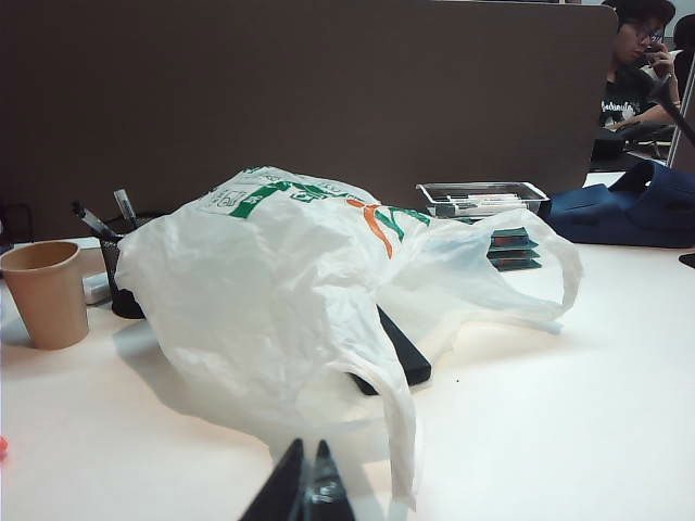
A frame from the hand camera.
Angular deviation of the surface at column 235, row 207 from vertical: 63°
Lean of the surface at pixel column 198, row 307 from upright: 25°
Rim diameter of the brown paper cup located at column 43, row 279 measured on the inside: 6.7 centimeters
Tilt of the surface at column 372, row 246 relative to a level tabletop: 36°
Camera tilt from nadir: 66°
